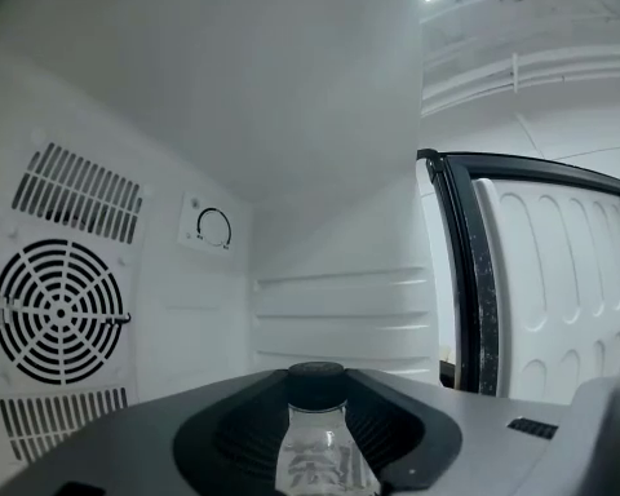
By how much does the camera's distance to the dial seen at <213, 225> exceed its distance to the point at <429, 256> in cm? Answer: 3.6
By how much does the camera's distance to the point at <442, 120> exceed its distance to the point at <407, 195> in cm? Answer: 161.0
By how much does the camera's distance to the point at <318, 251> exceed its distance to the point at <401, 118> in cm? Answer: 7.6
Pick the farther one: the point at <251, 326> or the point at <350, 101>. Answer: point at <251, 326>
